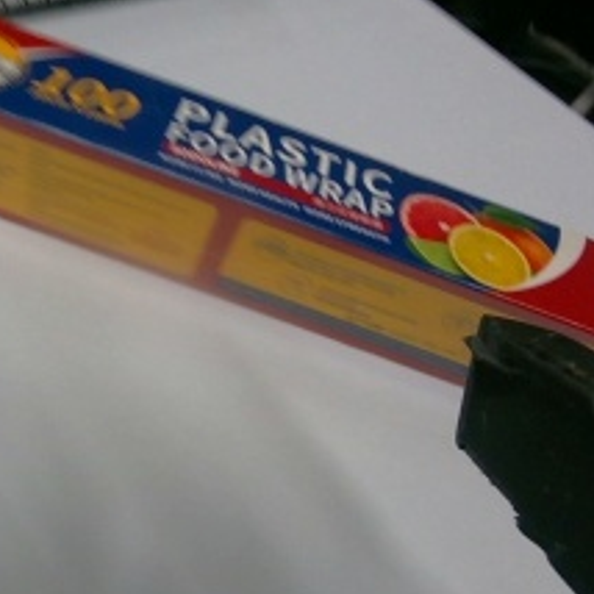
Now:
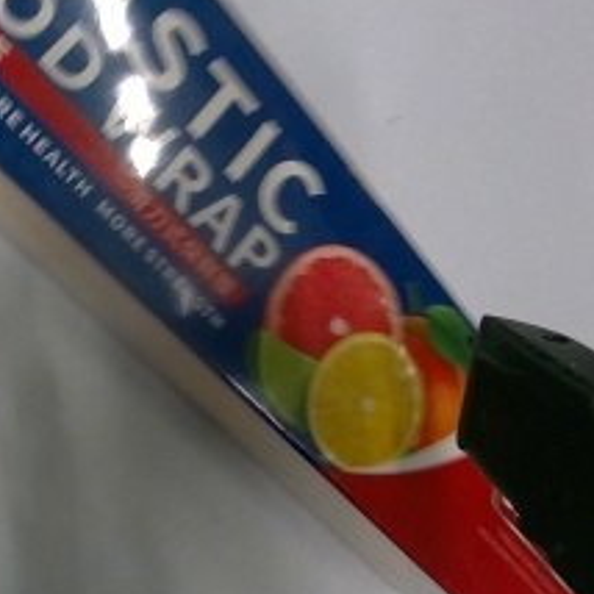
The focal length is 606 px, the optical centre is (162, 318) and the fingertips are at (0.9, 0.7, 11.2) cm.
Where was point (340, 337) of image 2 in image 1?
[450, 231]
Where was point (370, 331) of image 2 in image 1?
[462, 225]
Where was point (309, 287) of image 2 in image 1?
[416, 215]
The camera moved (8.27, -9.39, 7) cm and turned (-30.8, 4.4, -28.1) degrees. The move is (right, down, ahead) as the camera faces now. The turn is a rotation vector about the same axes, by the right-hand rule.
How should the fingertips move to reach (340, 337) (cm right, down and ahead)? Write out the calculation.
In image 1: (450, 231)
Lens distortion: small
With the camera's turn undone = (450, 231) rotated by (30.8, -4.4, 28.1) degrees = (534, 35)
Disparity in y = 35 − 337 = -302 px
Pixels from centre = 35 − 318 = -283 px
Depth = (focal length × move down − pixels from centre × move ahead) / disparity = (606 × (-9.39) − (-283) × 7) / (-302) = (-5690.34 − (-1981)) / (-302) = -3709.34 / (-302) = 12.3 cm
Right of the camera = (x − centre x) × depth / focal length = (340 − 162) × 12.3 / 606 = 3.6 cm
Down from the camera = (y − centre y) × depth / focal length = (337 − 318) × 12.3 / 606 = 0.4 cm
From the fingertips = (right, down, depth) − fingertips = (3.6, 0.4, 12.3) − (0.9, 0.7, 11.2) = (2.7, -0.3, 1.1) cm
Would closing now pinch that exact spot? maybe
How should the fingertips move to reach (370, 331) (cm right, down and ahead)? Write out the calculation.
In image 1: (462, 225)
Lens distortion: small
With the camera's turn undone = (462, 225) rotated by (30.8, -4.4, 28.1) degrees = (549, 36)
Disparity in y = 36 − 331 = -295 px
Pixels from centre = 36 − 318 = -282 px
Depth = (focal length × move down − pixels from centre × move ahead) / disparity = (606 × (-9.39) − (-282) × 7) / (-295) = (-5690.34 − (-1974)) / (-295) = -3716.34 / (-295) = 12.6 cm
Right of the camera = (x − centre x) × depth / focal length = (370 − 162) × 12.6 / 606 = 4.3 cm
Down from the camera = (y − centre y) × depth / focal length = (331 − 318) × 12.6 / 606 = 0.3 cm
From the fingertips = (right, down, depth) − fingertips = (4.3, 0.3, 12.6) − (0.9, 0.7, 11.2) = (3.4, -0.4, 1.4) cm
Would closing now pinch that exact spot? maybe
